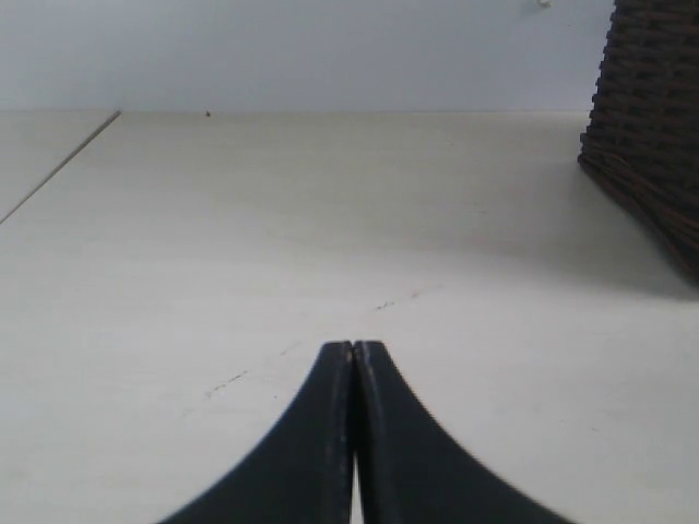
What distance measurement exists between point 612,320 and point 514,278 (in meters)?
0.069

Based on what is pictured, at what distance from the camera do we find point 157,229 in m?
0.461

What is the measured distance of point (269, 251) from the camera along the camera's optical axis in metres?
0.432

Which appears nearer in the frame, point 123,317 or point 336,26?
point 123,317

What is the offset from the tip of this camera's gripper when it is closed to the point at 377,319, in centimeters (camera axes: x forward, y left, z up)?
(24.6, -1.9, -2.4)

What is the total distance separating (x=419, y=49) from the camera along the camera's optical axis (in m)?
0.618

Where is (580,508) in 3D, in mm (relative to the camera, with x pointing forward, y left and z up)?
(258, -110, -128)

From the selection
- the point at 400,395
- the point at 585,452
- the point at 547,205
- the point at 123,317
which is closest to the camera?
the point at 400,395

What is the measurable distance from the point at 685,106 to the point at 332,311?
291 millimetres

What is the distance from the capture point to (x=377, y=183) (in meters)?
0.518

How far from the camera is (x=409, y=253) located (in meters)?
0.426

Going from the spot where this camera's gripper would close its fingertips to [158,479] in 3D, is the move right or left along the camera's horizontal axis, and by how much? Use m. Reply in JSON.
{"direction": "left", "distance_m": 0.097}

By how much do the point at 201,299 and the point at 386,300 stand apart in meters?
0.132

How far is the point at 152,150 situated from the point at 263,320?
0.311 meters

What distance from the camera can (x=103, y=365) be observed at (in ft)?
1.110

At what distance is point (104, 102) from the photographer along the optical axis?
0.670 meters

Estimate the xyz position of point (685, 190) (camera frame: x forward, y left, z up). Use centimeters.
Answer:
(40.4, -25.1, 3.5)

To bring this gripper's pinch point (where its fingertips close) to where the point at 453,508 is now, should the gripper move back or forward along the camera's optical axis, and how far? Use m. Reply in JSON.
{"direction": "back", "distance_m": 0.059}

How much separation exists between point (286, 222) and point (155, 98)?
0.312 meters

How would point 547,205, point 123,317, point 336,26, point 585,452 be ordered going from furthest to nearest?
1. point 336,26
2. point 547,205
3. point 123,317
4. point 585,452

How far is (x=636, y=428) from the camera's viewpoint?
0.292 m

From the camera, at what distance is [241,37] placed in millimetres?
618

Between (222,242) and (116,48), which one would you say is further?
(116,48)

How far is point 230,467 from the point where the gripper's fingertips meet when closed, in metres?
0.192

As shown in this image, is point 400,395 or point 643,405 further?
point 643,405

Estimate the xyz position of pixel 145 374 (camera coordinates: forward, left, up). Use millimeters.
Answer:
(331, 123, -84)

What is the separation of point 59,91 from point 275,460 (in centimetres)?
71.5
